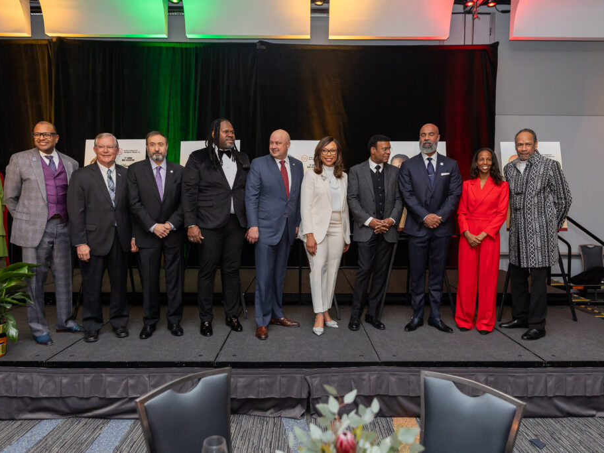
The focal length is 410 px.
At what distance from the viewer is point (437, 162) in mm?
3475

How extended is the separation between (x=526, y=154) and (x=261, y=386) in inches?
109

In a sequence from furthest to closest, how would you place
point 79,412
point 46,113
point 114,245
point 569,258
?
point 46,113, point 569,258, point 114,245, point 79,412

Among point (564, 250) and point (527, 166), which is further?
point (564, 250)

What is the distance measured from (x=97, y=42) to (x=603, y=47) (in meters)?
7.04

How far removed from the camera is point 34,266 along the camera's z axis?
9.75 ft

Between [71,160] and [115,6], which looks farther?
[115,6]

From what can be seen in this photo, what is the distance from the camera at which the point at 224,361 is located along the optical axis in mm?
2792

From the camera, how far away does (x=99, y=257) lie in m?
3.18

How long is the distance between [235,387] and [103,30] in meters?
4.59

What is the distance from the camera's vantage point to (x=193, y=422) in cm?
140

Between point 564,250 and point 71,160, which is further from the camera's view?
point 564,250

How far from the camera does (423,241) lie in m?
3.48

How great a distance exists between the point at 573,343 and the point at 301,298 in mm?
2443

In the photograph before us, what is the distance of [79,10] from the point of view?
494 cm

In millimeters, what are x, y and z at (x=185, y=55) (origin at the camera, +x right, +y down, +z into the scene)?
(-1551, -2273, 5449)

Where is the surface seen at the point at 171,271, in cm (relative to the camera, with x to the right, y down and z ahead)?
(-106, 37, 332)

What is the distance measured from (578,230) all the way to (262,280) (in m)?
5.20

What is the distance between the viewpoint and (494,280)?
11.2 ft

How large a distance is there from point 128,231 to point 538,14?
5.16 metres

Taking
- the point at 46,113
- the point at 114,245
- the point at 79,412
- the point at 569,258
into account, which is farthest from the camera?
the point at 46,113

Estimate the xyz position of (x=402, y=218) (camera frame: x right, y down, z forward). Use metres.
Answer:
(1.19, -0.09, 4.87)

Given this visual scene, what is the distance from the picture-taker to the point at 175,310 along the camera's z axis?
3378 mm
